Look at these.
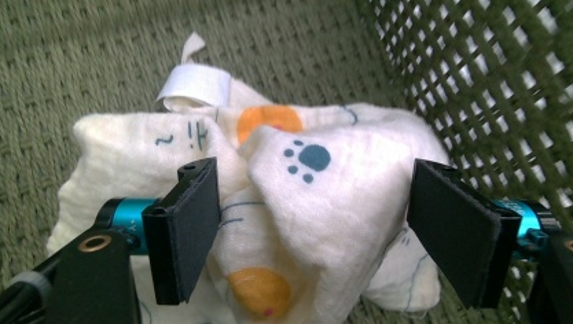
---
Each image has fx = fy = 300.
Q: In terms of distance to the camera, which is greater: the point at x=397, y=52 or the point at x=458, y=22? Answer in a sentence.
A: The point at x=397, y=52 is more distant.
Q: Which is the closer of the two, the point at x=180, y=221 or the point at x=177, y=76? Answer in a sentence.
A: Pretty sure it's the point at x=180, y=221.
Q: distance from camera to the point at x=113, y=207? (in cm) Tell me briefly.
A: 7.8 centimetres or so.
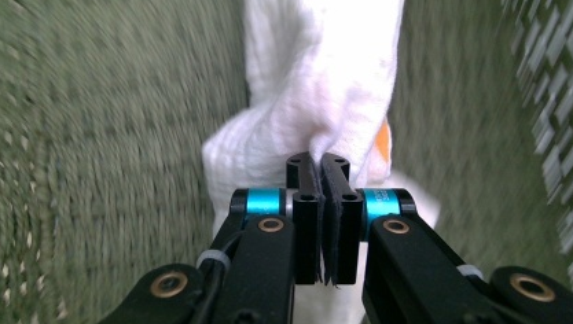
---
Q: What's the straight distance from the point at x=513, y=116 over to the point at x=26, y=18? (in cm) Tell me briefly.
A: ~26.3 centimetres
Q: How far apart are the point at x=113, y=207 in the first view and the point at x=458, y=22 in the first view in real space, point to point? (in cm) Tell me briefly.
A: ~16.9 centimetres
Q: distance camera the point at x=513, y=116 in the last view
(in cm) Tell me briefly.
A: Around 15.8 centimetres.
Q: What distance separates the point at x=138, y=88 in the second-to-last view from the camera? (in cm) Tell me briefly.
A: Around 18.0 centimetres.
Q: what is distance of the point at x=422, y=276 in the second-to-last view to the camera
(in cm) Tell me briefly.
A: 14.0 centimetres.
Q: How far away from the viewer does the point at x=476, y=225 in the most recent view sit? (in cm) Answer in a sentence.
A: That's 15.2 centimetres.
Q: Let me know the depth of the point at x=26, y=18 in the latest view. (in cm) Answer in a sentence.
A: The camera is 15.6 centimetres from the point at x=26, y=18 in the latest view.
